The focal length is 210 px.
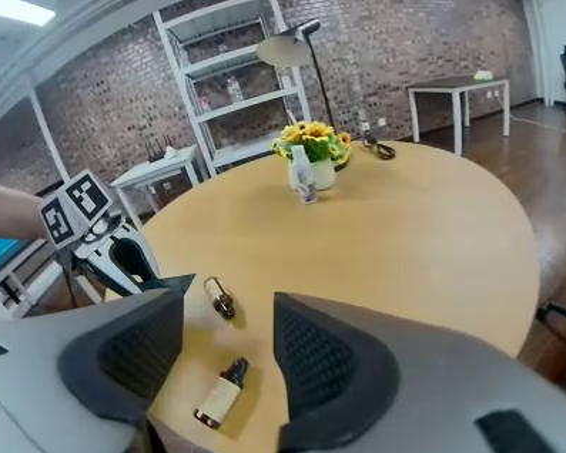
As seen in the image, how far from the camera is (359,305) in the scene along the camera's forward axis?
288 mm

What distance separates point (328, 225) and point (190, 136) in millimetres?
2353

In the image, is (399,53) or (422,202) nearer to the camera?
(422,202)

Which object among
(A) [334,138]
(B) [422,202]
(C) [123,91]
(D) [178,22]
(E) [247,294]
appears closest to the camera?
(E) [247,294]

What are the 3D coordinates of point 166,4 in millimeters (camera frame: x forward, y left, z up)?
(1325, 1147, 2393)

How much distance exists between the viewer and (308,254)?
0.39 metres

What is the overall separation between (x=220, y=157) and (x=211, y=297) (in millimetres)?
1833

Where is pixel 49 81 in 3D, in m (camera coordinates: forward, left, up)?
(1.328, 3.005, 1.808)

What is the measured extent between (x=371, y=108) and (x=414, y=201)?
258.1 cm

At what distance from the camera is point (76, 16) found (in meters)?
0.86

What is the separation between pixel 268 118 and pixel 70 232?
2436mm

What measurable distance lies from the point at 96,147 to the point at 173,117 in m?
1.19

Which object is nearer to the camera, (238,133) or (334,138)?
(334,138)

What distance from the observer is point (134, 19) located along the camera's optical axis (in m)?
1.31

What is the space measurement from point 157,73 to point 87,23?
3.947 ft

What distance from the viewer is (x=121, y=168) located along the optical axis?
87.03 inches

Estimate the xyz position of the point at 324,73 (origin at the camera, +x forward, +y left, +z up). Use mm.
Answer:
(2133, -562, 1729)

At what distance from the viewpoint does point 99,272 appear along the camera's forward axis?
0.21 metres

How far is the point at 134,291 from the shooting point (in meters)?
0.24

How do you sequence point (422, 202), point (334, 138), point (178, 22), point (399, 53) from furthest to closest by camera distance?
point (399, 53) > point (178, 22) > point (334, 138) > point (422, 202)

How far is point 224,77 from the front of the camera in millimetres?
1934

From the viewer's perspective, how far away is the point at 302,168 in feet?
1.59

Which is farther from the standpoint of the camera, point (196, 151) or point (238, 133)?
point (238, 133)
